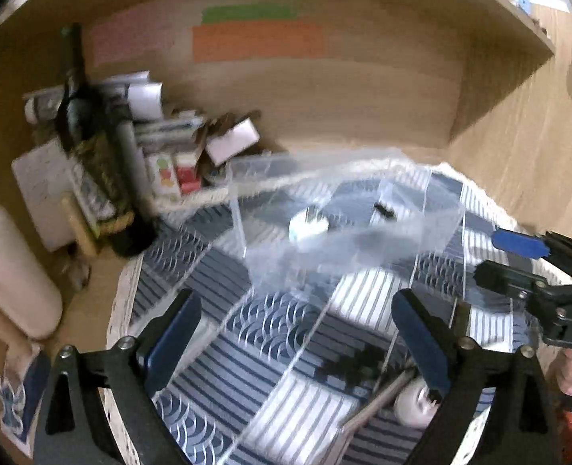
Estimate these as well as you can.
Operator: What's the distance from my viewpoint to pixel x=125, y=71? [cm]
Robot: 25.7 cm
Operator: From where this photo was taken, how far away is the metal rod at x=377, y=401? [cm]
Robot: 14.7 cm
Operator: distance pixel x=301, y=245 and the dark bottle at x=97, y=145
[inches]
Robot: 8.5 in
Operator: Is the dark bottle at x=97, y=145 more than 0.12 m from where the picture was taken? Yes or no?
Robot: yes
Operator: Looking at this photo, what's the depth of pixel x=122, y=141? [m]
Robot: 0.219 m
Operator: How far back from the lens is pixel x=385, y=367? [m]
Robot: 0.176 m
